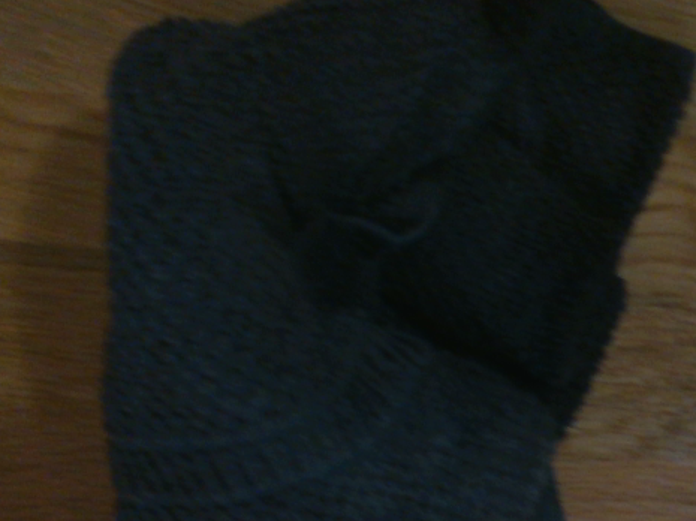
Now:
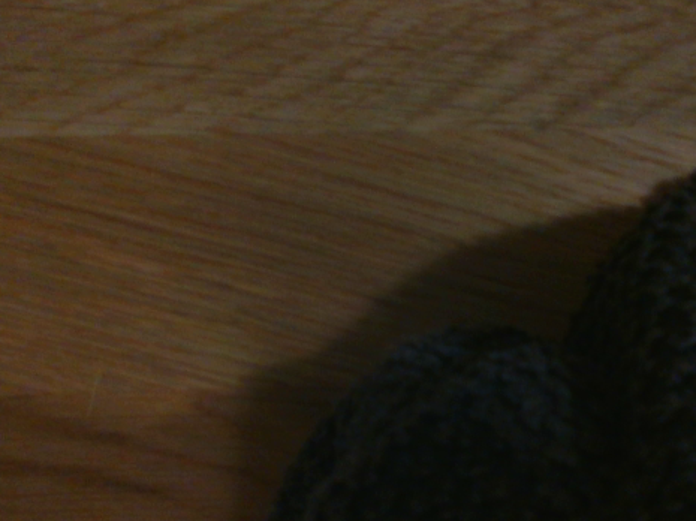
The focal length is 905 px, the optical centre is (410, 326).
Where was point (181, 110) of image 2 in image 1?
out of view
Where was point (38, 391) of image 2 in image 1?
[81, 90]
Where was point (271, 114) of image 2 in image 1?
out of view
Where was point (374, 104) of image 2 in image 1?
out of view
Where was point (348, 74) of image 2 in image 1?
out of view
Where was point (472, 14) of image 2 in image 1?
out of view
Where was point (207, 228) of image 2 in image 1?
[185, 8]
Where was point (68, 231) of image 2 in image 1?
[107, 3]
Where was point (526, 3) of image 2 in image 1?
out of view
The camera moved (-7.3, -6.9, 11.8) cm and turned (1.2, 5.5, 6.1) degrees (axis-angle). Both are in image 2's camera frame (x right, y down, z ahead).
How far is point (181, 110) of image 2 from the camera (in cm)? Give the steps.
In image 1: out of view, so can't triangulate
Depth by eye: about 18.0 cm
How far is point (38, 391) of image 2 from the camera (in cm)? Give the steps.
In image 1: (81, 90)
Lens distortion: small
With the camera's turn undone = (81, 90) rotated by (-1.2, -5.5, -6.1) degrees = (-43, 143)
Shift in y = 143 - 391 = -248 px
Pixels from centre = 143 - 326 = -183 px
Depth = (focal length * move down - pixels from centre * move ahead) / shift = (905 * (-6.9) - (-183) * 11.8) / (-248) = (-6244.5 - (-2159.4)) / (-248) = -4085.1 / (-248) = 16.5 cm
